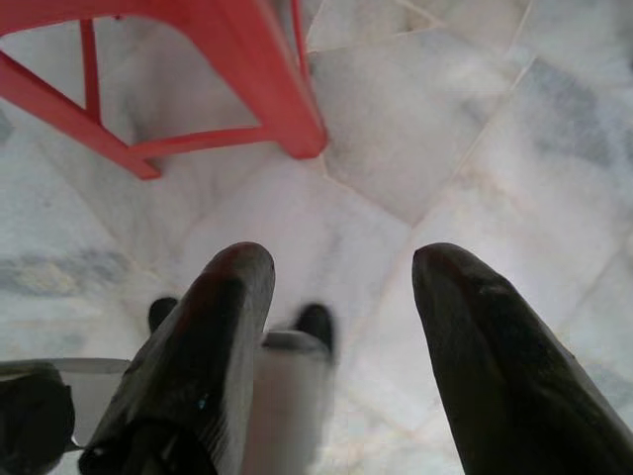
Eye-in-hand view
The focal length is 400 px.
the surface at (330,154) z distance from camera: 645 millimeters
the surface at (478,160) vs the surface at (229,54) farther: The surface at (478,160)
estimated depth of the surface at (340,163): 643 millimeters
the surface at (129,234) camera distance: 674 millimeters
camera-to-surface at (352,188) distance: 640 millimeters
